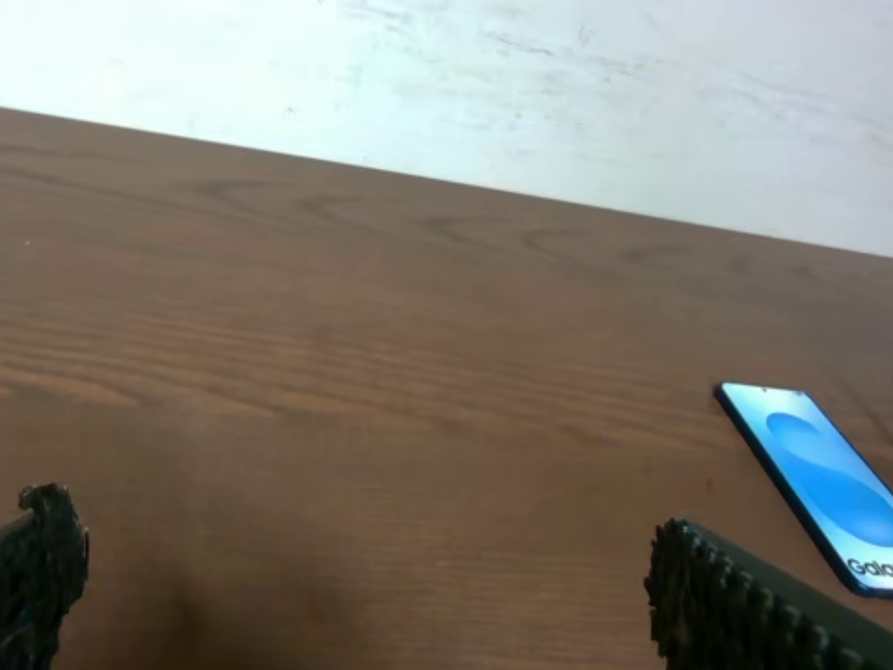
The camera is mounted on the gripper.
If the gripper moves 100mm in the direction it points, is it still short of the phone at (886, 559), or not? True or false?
true
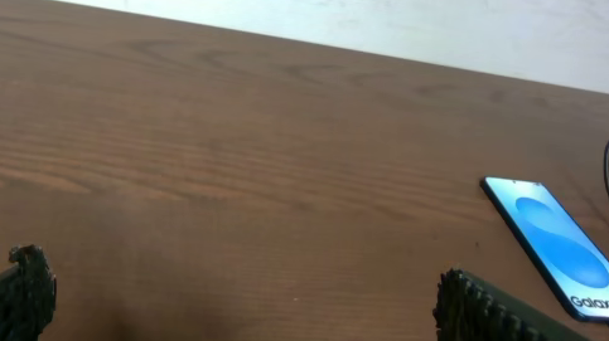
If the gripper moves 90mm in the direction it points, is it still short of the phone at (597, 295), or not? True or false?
true
